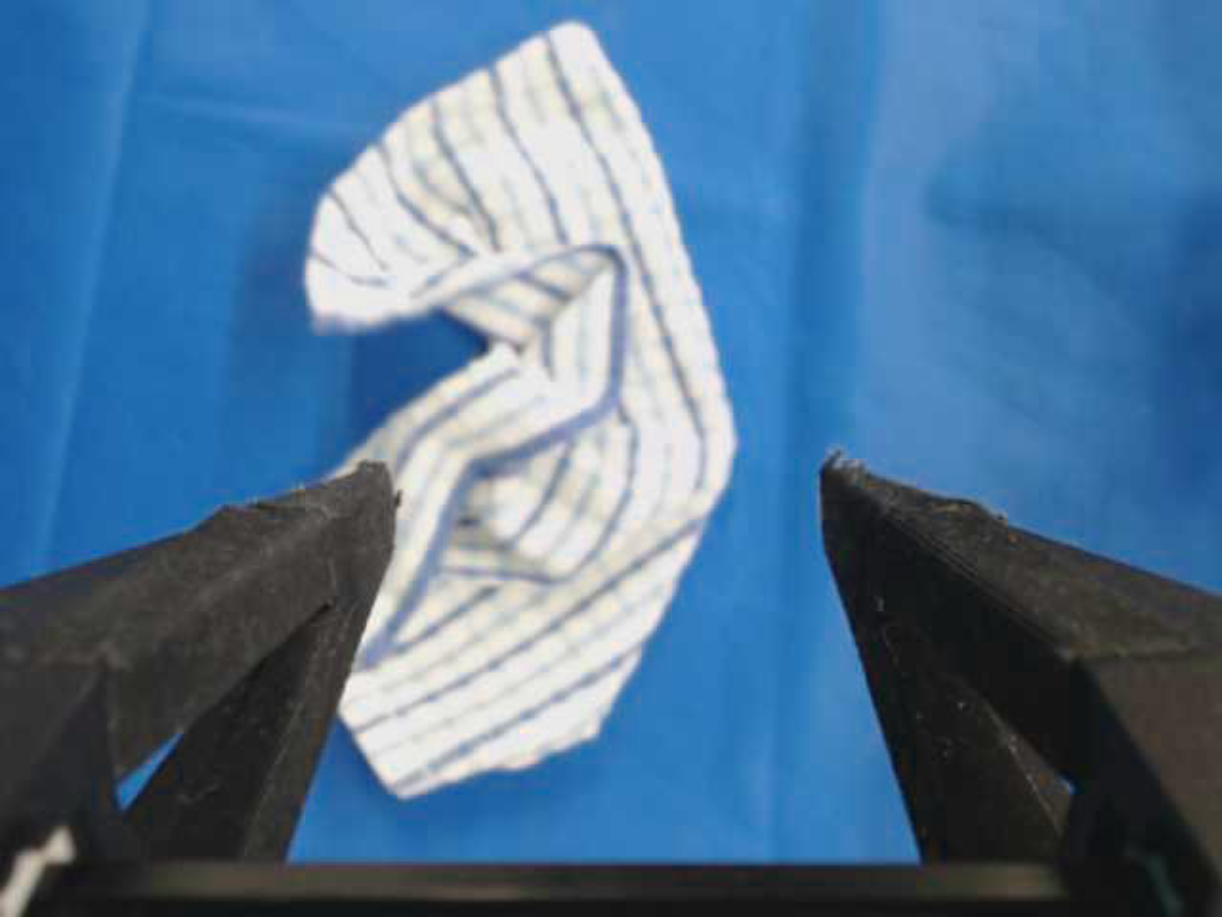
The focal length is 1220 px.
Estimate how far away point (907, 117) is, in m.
0.538
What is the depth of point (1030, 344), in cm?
51.9
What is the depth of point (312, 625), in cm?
14.2
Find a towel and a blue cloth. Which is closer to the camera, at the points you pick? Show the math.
Towel: at (526, 430), depth ≈ 45.8 cm
Blue cloth: at (993, 213), depth ≈ 53.2 cm
Depths: 45.8 < 53.2
Answer: towel
